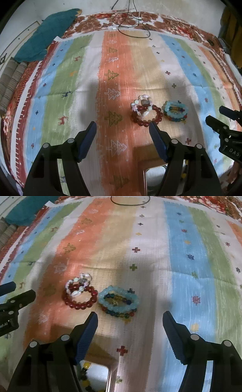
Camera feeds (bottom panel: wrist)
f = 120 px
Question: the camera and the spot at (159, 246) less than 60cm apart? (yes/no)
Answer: Yes

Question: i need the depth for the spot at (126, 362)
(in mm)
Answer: 188mm

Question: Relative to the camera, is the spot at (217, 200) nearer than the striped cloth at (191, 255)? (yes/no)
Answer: No

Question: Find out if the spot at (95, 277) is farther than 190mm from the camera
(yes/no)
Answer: Yes

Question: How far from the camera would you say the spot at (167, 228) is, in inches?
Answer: 12.0in

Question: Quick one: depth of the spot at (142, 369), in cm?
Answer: 17.8cm

